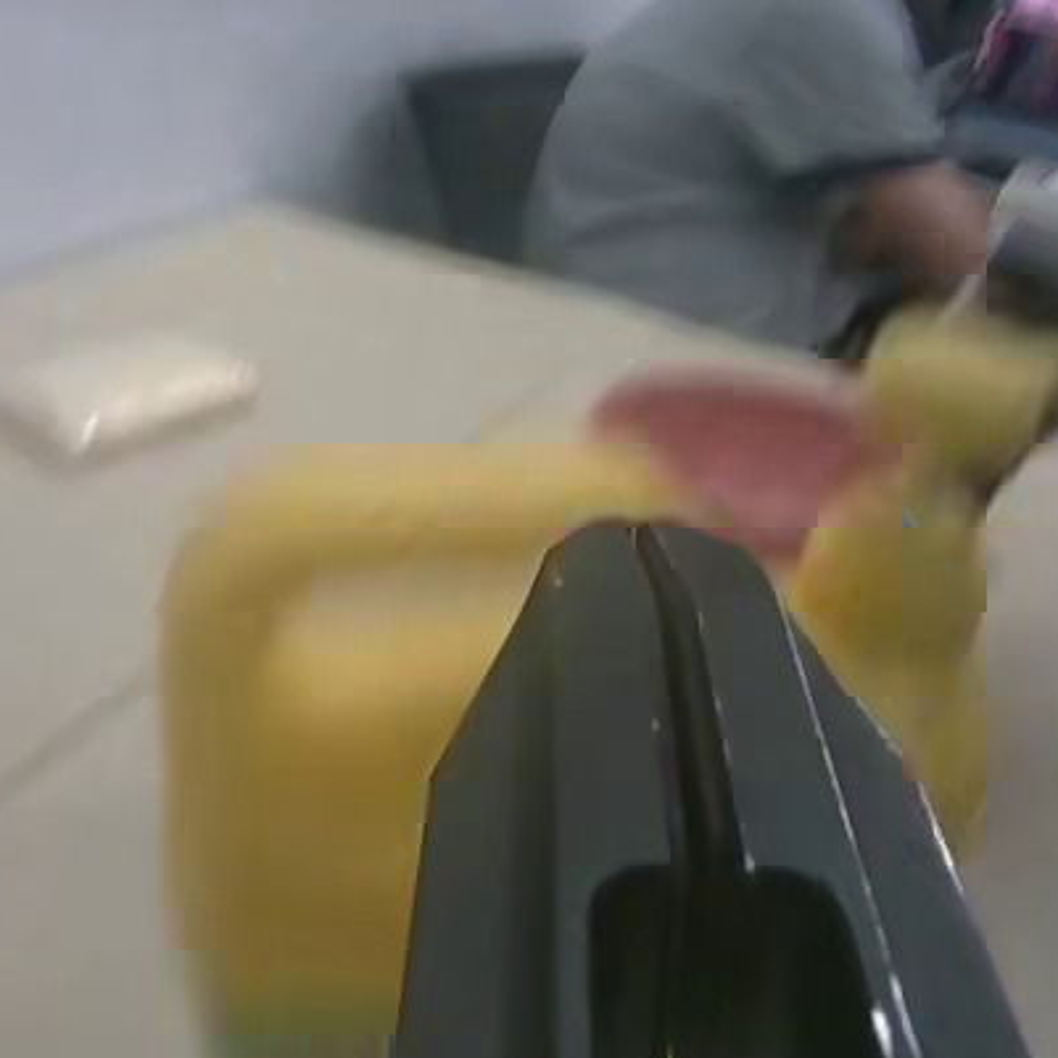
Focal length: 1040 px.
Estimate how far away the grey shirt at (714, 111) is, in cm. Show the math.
Real size: about 27.1 cm
Edge pixels: (594, 48), (851, 183)
Size in the image = sqrt((851 - 594)^2 + (183 - 48)^2) = 290 px
Depth = focal length * real size / size in the image = 1040 * 27.1 / 290 = 97.2 cm
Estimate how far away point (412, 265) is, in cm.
89.1
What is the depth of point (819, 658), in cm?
7.3
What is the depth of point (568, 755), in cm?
6.2
